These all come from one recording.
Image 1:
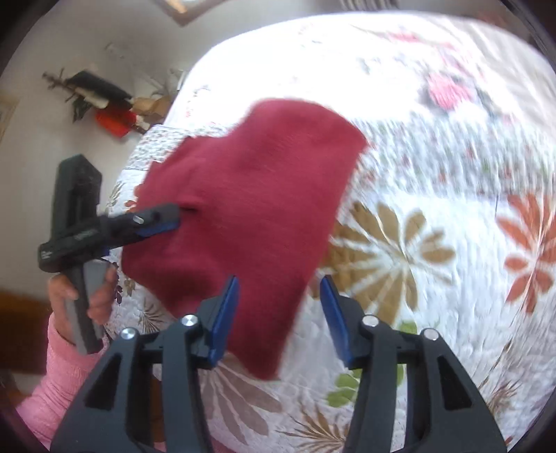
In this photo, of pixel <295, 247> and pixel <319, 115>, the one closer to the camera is pixel <295, 247>.
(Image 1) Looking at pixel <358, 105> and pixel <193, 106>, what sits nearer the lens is pixel <358, 105>.
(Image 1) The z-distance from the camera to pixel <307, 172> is 19 cm.
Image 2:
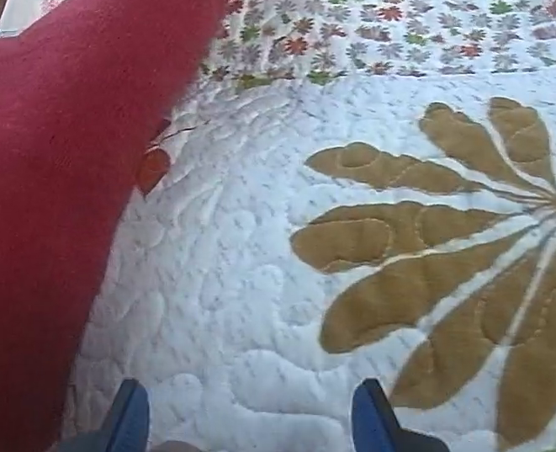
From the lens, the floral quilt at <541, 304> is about 12 cm away.
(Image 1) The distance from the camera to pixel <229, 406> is 17 cm.
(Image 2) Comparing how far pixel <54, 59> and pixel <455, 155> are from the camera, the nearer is pixel <455, 155>.
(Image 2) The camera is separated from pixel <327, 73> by 27 cm.
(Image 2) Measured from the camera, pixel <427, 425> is 12 cm away.
